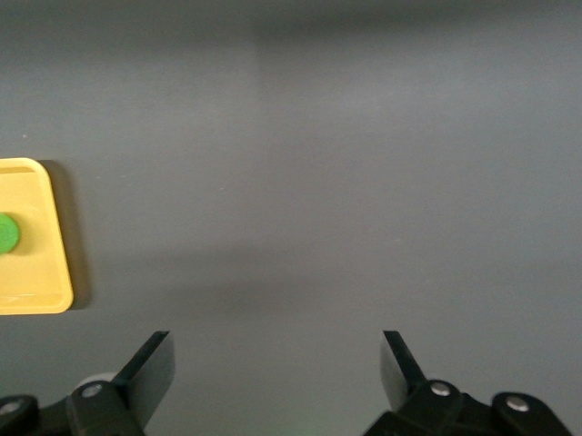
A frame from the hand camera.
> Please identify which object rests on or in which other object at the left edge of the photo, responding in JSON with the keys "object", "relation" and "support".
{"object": "round green object", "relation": "in", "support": "yellow tray"}
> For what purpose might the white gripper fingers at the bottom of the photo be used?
The gripper fingers are black rather than white, and they would typically be used to grasp objects.
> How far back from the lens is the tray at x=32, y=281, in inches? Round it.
24 inches.
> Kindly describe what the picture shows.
The picture shows a plain grey surface with a yellow tray holding a round green object, partly visible at the left edge, and two black gripper fingers at the bottom.
